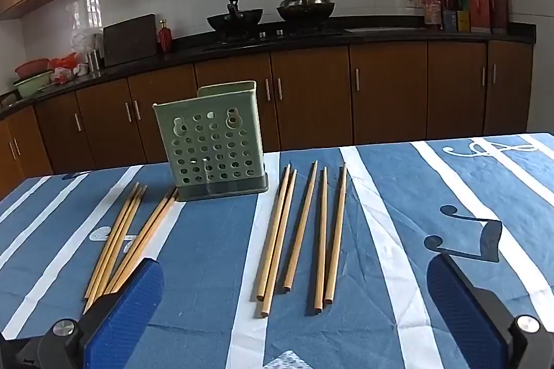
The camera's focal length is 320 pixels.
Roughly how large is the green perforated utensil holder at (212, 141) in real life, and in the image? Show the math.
Real size ≈ 15.3 cm
Opposite edges: (203, 86), (217, 196)
Size in the image = √((217 − 203)² + (196 − 86)²) = 111 px
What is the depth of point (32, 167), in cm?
142.3
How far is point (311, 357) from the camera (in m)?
0.201
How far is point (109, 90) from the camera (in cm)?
144.3
